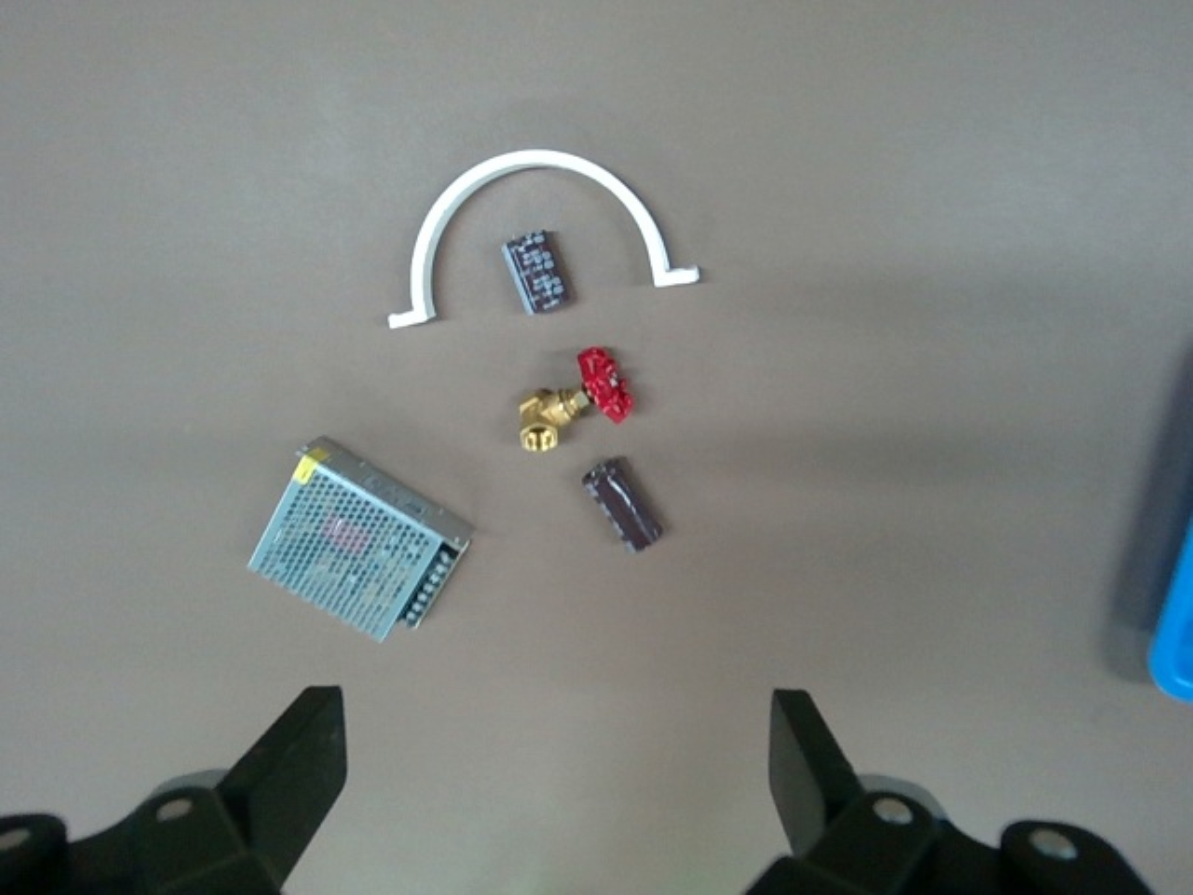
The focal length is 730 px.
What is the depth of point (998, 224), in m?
0.444
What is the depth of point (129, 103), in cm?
45.9
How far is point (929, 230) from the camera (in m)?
0.448
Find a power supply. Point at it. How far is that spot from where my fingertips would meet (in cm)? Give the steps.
Where the fingertips would meet: pixel (557, 728), depth ≈ 16.4 cm
Power supply: pixel (360, 537), depth ≈ 49.8 cm
Ahead = object depth − fingertip depth = 49.8 − 16.4 = 33.4 cm
Right of the fingertips ≈ -15.7 cm
Down from the fingertips ≈ -0.5 cm
Total distance = √(ahead² + right² + down²) = √(33.4² + (-15.7)² + (-0.5)²) = 36.9 cm
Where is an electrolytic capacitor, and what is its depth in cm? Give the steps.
Position in the image: (619, 506)
Edge pixels: (598, 463), (646, 547)
Size in the image = √((646 − 598)² + (547 − 463)²) = 97 px
True size ≈ 6.7 cm
Distance from the camera = focal length × true size / size in the image = 730 × 6.7 / 97 = 50.4 cm
